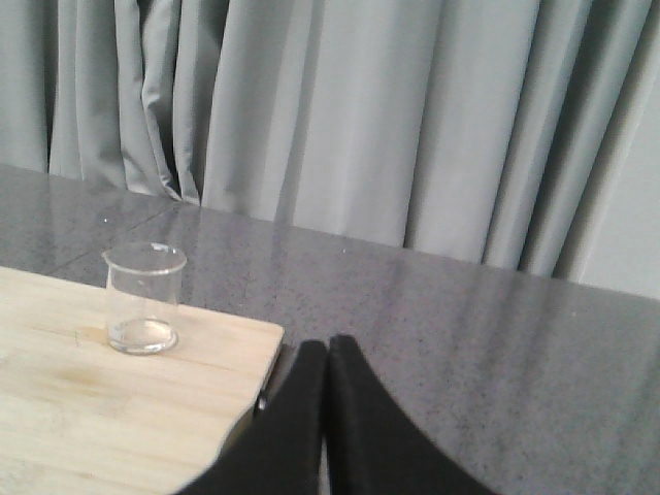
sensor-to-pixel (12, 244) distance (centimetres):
49.5
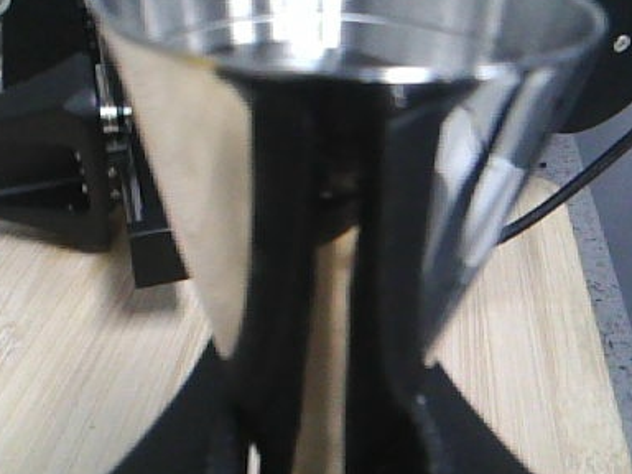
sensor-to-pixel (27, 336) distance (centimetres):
21.5
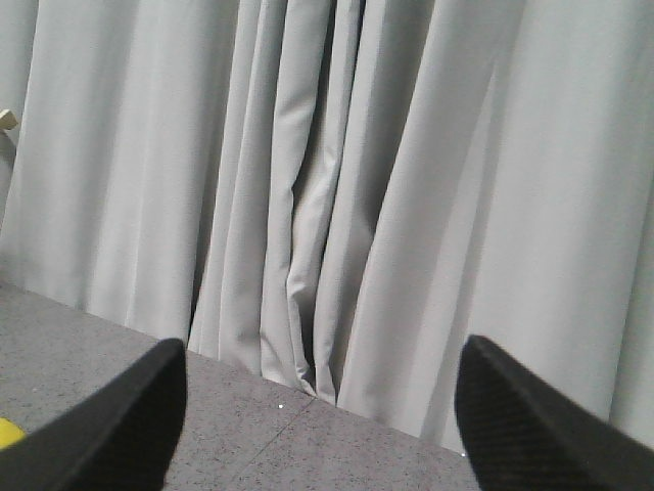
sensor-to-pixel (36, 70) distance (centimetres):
73.7
